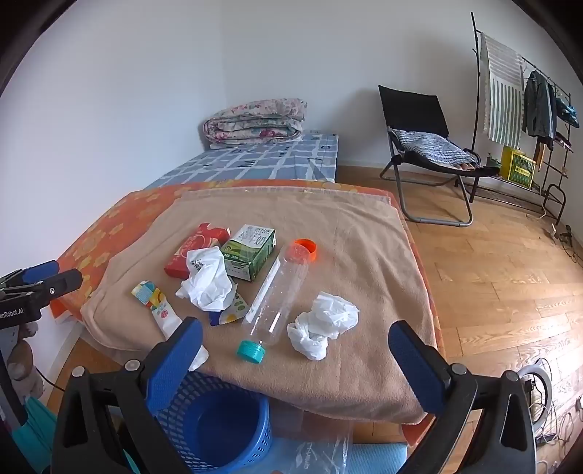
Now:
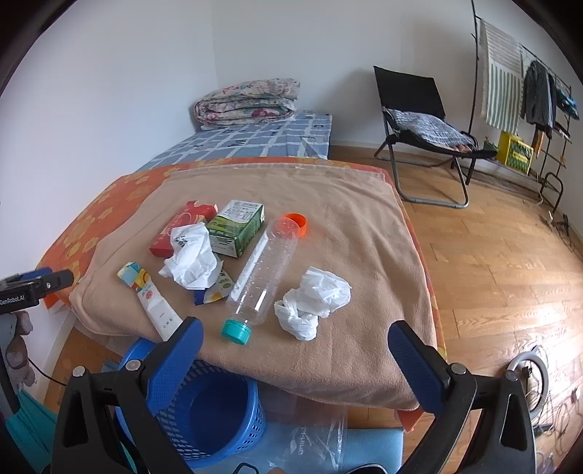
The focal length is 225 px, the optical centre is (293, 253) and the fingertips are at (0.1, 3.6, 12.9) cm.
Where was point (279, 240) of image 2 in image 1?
[291, 266]
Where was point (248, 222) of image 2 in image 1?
[261, 247]
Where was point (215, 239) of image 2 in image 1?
[229, 262]
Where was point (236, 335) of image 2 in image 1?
[251, 355]
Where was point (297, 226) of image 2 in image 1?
[308, 252]
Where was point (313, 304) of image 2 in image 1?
[323, 326]
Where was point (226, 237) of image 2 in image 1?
[240, 262]
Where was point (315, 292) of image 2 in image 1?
[326, 316]
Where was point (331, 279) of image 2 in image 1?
[340, 303]
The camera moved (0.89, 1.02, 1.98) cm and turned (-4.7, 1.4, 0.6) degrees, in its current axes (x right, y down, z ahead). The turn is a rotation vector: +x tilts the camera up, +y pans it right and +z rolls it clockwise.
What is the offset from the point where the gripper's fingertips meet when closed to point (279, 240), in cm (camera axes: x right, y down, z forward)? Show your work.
Same point in image 1: (291, 266)
Lens distortion: small
Corrected for the turn = (291, 266) rotated by (4.7, -1.4, -0.6) degrees = (286, 248)
Shift in y = 248 − 240 = 8 px, too small to triangulate
Estimated depth ≈ 36.3 cm
Right of the camera = (x − centre x) × depth ÷ focal length = (279 − 293) × 36.3 ÷ 225 = -2.3 cm
Down from the camera = (y − centre y) × depth ÷ focal length = (240 − 253) × 36.3 ÷ 225 = -2.1 cm
Offset = (right, down, depth) − fingertips = (-2.3, -2.1, 36.3) − (0.1, 3.6, 12.9) = (-2.4, -5.7, 23.4) cm
Between the fingers? no
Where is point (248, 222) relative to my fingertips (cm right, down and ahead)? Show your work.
Same point in image 1: (261, 247)
Lens distortion: small
Corrected for the turn = (261, 247) rotated by (4.7, -1.4, -0.6) degrees = (255, 229)
Shift in x = 255 − 248 = 7 px, too small to triangulate
Estimated depth ≈ 35.0 cm
Right of the camera ≈ -7.2 cm
Down from the camera ≈ -4.9 cm
Offset = (right, down, depth) − fingertips = (-7.2, -4.9, 35.0) − (0.1, 3.6, 12.9) = (-7.3, -8.5, 22.1) cm
Between the fingers? no
